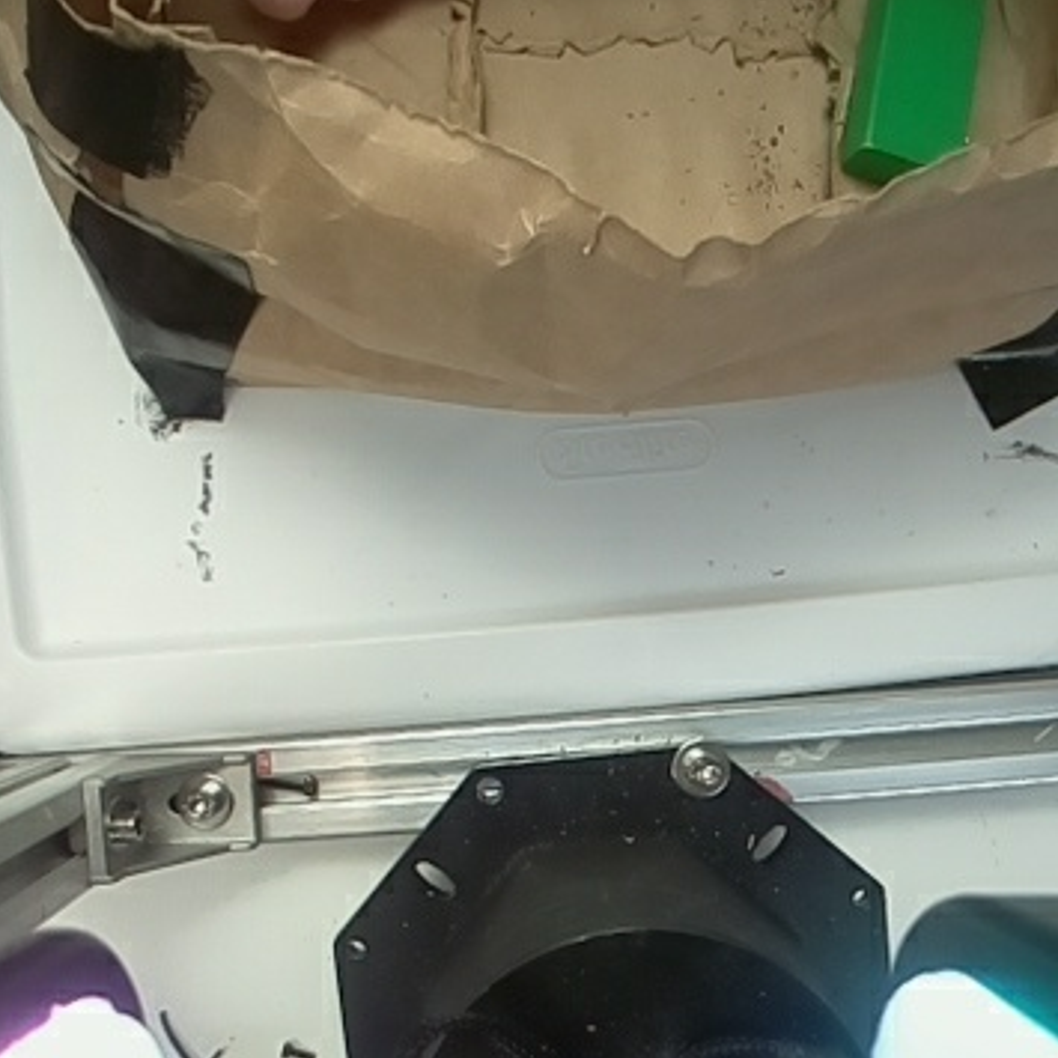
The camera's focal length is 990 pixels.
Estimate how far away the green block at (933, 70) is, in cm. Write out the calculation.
Real size ≈ 3.3 cm
Opposite edges: (859, 58), (976, 78)
Size in the image = √((976 - 859)² + (78 - 58)²) = 119 px
Depth = focal length × real size / size in the image = 990 × 3.3 / 119 = 27.5 cm
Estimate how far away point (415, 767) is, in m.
0.28
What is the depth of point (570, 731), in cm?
28.1
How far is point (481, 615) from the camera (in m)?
0.28
